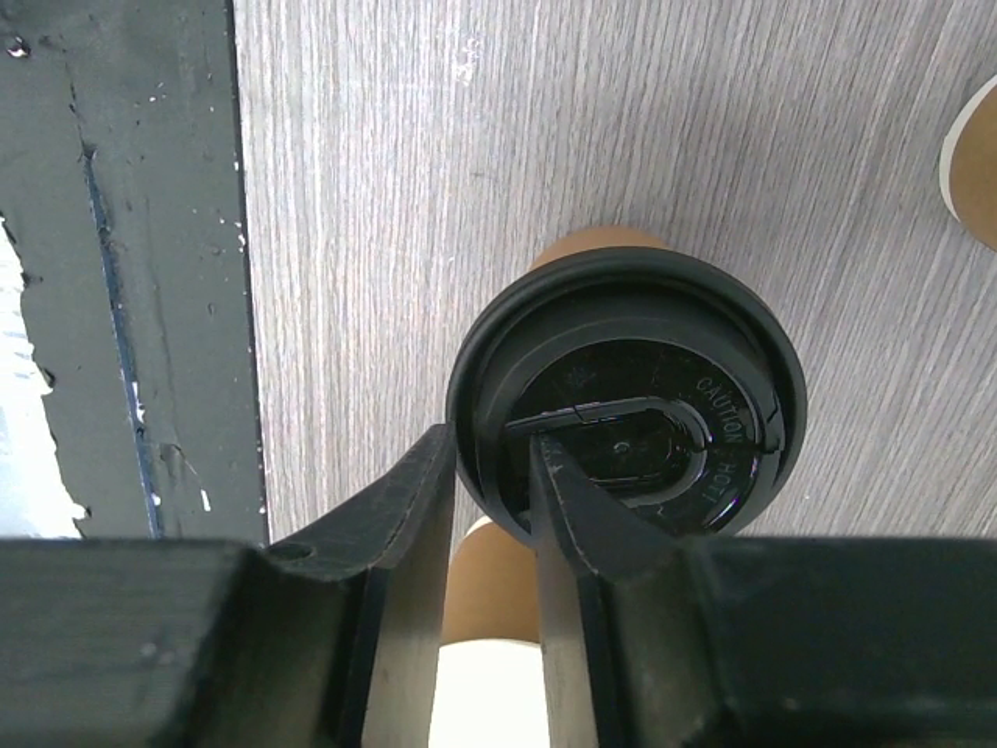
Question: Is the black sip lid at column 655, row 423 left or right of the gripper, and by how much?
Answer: Right: 4 centimeters

